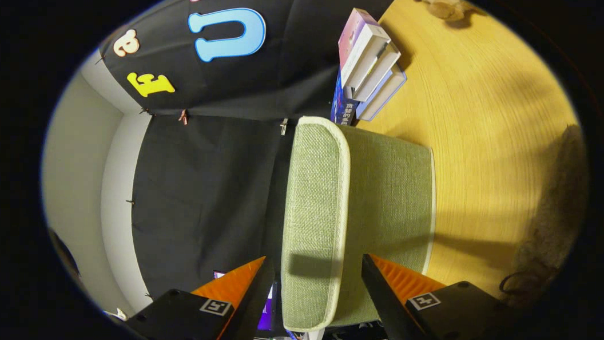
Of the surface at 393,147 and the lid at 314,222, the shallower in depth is the lid at 314,222.
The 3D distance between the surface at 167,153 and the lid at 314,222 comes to 143.5 cm.
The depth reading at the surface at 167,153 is 114.2 cm.
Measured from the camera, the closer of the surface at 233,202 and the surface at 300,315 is the surface at 300,315.
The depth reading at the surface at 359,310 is 15.6 cm.
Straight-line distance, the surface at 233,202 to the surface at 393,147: 101.4 cm.
